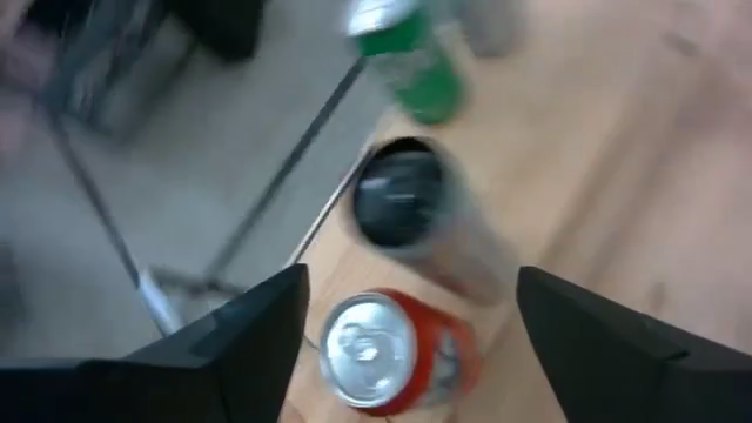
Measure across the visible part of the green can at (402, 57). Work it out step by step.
Physical span ≈ 4.9 cm
Endpoints: (380, 74), (433, 36)
Span in the image = √((433 - 380)² + (74 - 36)²) = 65 px
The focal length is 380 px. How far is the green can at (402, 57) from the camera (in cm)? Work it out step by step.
Depth = focal length · physical span / span in the image = 380 · 4.9 / 65 = 28.6 cm
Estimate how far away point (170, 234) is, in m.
1.965
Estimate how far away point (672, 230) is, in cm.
28.5
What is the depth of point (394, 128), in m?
0.381
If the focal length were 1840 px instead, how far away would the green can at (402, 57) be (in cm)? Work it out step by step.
Depth = focal length · physical span / span in the image = 1840 · 4.9 / 65 = 138.7 cm
